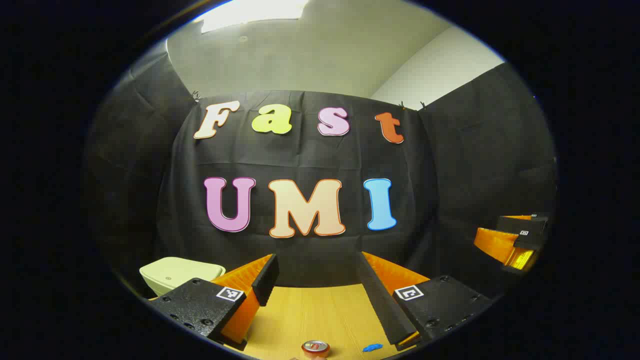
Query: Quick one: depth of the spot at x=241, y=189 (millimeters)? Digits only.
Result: 681
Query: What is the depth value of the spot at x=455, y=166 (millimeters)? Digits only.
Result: 688
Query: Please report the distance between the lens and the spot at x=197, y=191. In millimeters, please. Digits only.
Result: 662
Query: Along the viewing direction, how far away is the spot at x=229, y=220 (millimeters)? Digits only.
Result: 656
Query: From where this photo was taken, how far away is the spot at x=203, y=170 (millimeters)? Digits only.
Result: 683
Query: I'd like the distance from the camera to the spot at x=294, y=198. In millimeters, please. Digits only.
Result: 705
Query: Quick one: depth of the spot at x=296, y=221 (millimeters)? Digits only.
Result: 684
